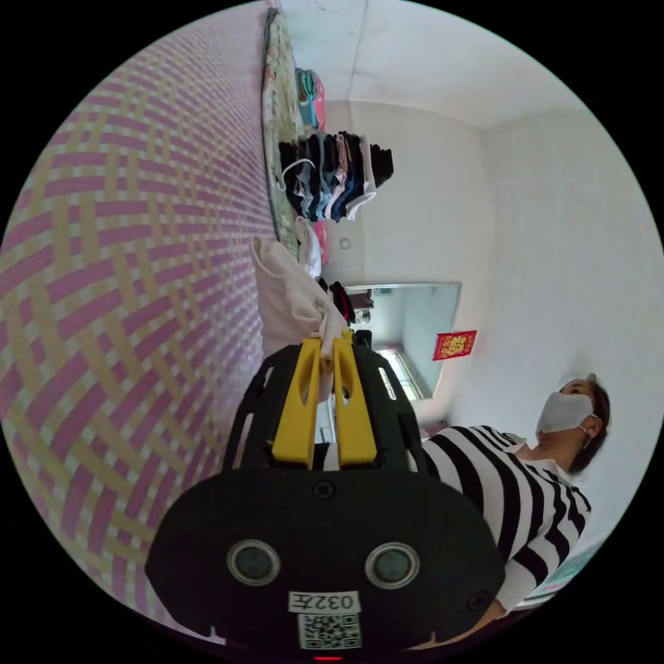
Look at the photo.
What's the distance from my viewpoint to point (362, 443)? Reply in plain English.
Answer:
Seen from the camera, point (362, 443) lies at a depth of 0.07 m.
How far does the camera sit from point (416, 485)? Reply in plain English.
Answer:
From where the picture was taken, point (416, 485) is about 0.05 m away.
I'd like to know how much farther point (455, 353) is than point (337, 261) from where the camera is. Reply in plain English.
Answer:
The camera's distance to point (455, 353) is greater than its distance to point (337, 261) by 0.49 m.
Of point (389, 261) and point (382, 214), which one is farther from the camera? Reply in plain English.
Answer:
Checking point (382, 214) against point (389, 261), the farther from the camera turns out to be point (389, 261).
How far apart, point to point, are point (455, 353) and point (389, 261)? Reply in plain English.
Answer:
A straight line from point (455, 353) to point (389, 261) would be 1.99 m long.
